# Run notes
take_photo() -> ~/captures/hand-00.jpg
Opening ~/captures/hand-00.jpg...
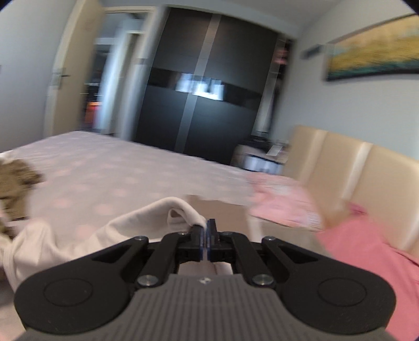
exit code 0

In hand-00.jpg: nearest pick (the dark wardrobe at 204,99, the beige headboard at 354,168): The beige headboard.
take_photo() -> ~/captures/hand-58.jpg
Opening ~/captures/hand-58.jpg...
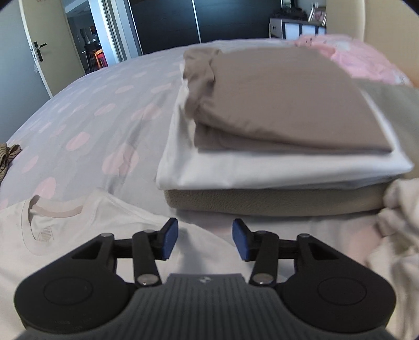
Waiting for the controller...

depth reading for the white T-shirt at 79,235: 0.2m.
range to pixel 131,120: 0.4m.
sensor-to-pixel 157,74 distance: 0.6m.
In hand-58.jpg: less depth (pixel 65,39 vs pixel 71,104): Pixel 71,104.
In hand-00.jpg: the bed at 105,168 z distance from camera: 0.9m.
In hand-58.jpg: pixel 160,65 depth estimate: 0.7m.
